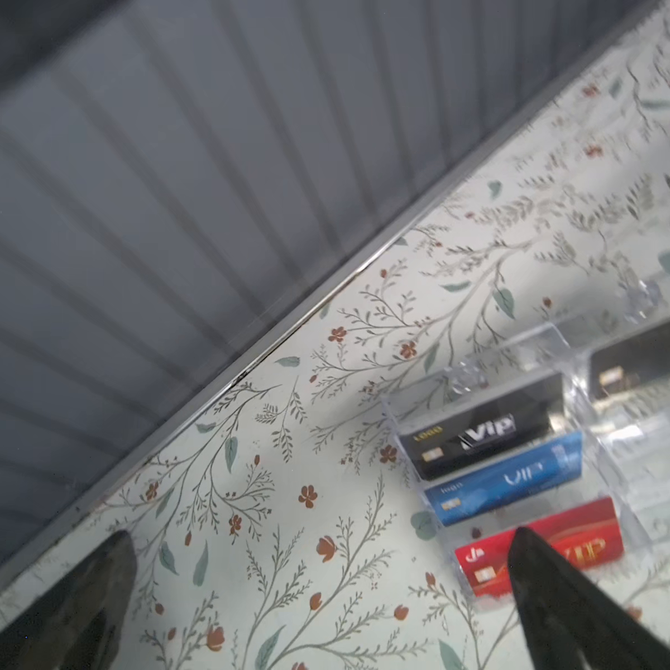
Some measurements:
**Question:** how far ahead of the gripper tips is the black card at pixel (506, 422) along its axis
Measure in inches. Reply in plain English.
**Answer:** In the gripper's forward direction, the gap from the tips to the black card at pixel (506, 422) measures 3.8in.

**Question:** Estimate depth: the red VIP card at pixel (581, 531). Measure in inches. Reply in plain English.
**Answer:** Relative to the camera, the red VIP card at pixel (581, 531) sits at a depth of 8.0in.

**Question:** How far in the gripper's pointing direction does the blue VIP card at pixel (548, 466) lie beyond the fingertips, in inches? Reply in plain English.
**Answer:** The gripper's remaining advance to be level with the blue VIP card at pixel (548, 466) is 3.5in.

